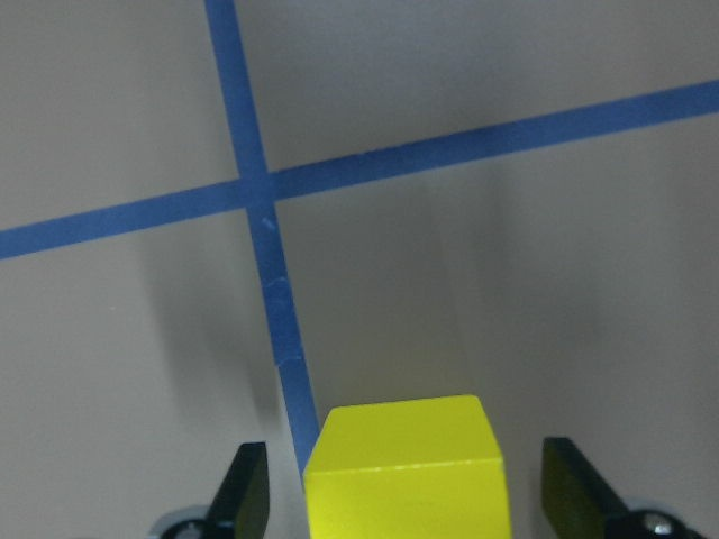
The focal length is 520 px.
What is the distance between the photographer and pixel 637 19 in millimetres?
162

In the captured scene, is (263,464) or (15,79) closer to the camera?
(263,464)

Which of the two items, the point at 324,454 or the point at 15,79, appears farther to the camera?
the point at 15,79

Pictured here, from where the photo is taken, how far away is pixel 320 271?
0.17 metres

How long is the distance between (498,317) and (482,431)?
0.138 feet

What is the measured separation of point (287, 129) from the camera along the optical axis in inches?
6.77

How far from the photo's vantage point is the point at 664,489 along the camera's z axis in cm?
17.1

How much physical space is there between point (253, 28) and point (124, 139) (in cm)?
5.8

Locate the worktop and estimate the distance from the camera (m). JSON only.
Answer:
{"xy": [506, 282], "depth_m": 0.170}

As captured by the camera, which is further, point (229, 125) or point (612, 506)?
point (229, 125)

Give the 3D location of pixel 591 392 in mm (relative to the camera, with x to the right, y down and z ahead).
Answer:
(75, 40, 172)

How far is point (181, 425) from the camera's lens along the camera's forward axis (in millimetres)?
183

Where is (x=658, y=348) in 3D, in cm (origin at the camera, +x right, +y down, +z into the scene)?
(9.6, 2.5, 16.9)

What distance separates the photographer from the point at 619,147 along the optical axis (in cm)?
16.5

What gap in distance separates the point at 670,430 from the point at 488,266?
0.08 meters

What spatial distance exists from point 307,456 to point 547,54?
154mm

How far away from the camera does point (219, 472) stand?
0.599 feet

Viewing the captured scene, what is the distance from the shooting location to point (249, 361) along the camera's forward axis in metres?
0.18
